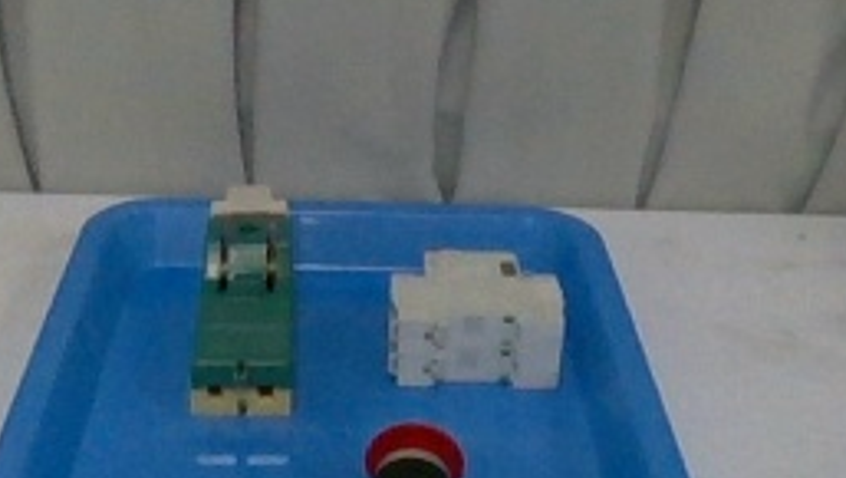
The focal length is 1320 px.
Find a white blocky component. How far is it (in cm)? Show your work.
Position in the image: (475, 318)
Opposite edges: (393, 316), (564, 321)
Size in pixels = sqrt((564 - 393)^2 + (321 - 316)^2) = 171 px
True size: about 7.5 cm
Distance from the camera = focal length * true size / size in pixels = 1320 * 7.5 / 171 = 57.9 cm
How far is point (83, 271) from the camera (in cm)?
62.3
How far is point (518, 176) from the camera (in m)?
0.735
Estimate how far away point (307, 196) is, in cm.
74.0
